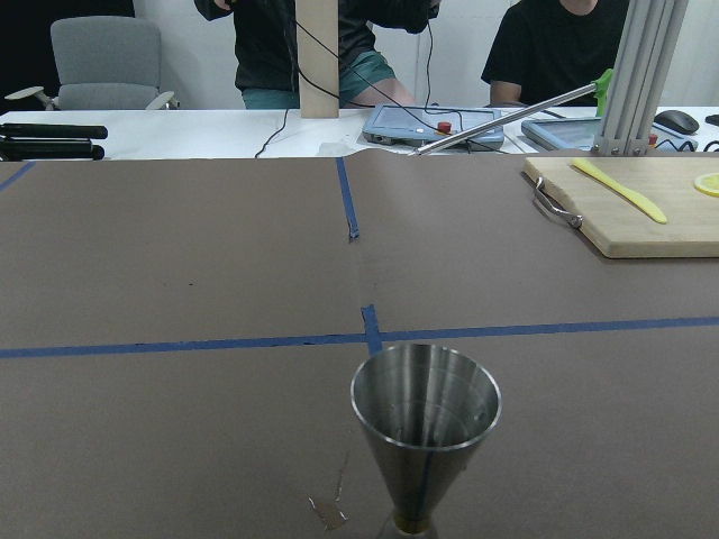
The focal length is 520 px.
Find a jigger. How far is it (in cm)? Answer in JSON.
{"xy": [425, 403], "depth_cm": 18.8}
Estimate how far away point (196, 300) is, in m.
0.418
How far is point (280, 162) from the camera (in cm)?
69.9
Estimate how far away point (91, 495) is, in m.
0.265
